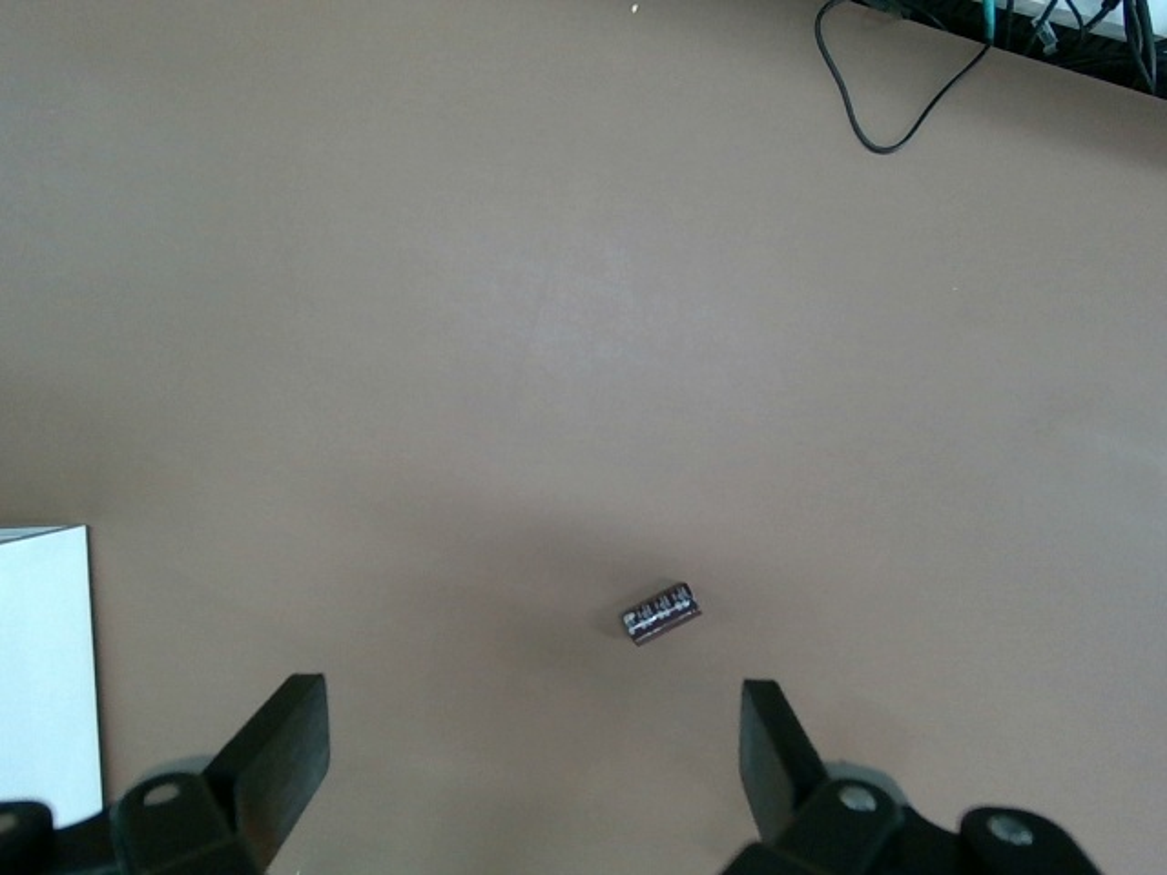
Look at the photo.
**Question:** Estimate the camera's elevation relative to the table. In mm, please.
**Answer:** 598 mm

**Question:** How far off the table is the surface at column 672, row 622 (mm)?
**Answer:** 24 mm

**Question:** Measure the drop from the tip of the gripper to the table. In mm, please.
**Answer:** 438 mm

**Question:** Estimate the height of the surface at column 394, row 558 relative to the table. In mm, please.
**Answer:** 0 mm

